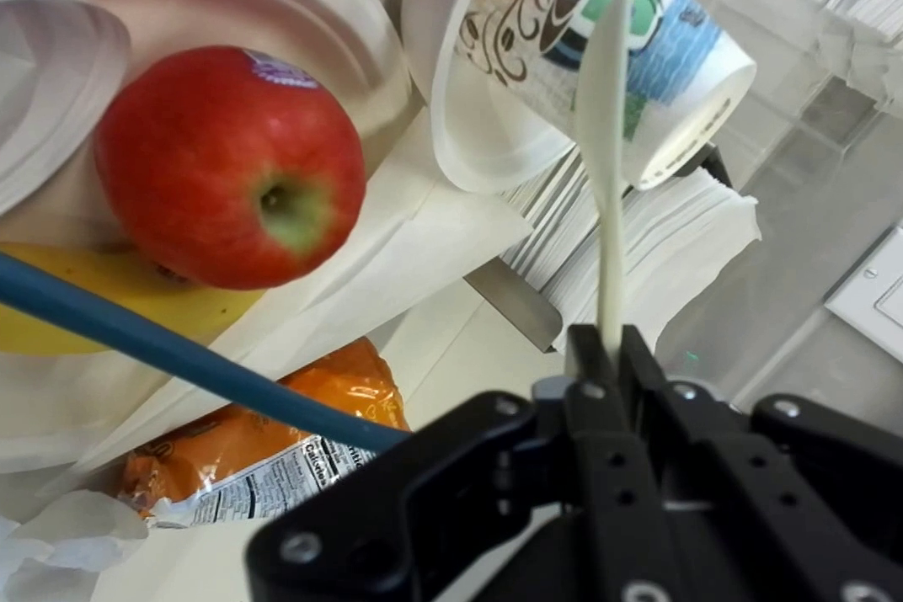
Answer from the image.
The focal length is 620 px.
<question>If y coordinates were measured upward from the bottom edge of the photo, which of the banana or the red apple would have the smaller y?
[A] the banana
[B] the red apple</question>
<answer>A</answer>
<question>Would a gripper starting at the right edge of the image have more or less risk of hitting the red apple than one at the left edge?
[A] more
[B] less</question>
<answer>B</answer>
<question>Scanning the photo from top to bottom, do you reach the banana before the red apple?
[A] no
[B] yes</question>
<answer>A</answer>
